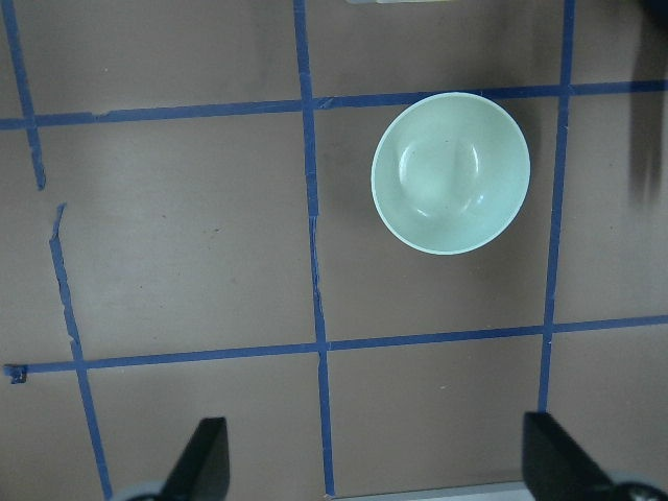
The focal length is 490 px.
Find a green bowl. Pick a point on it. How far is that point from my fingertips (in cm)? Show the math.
Where the fingertips would meet: at (371, 425), depth ≈ 16.0 cm
Green bowl: at (451, 167), depth ≈ 45.5 cm
Ahead = object depth − fingertip depth = 45.5 − 16.0 = 29.5 cm
Right of the fingertips ≈ 9.6 cm
Down from the fingertips ≈ -13.5 cm
Total distance = √(ahead² + right² + down²) = √(29.5² + 9.6² + (-13.5)²) = 33.8 cm
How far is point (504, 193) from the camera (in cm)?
43.1
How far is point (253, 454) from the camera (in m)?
0.532
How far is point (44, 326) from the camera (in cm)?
47.9
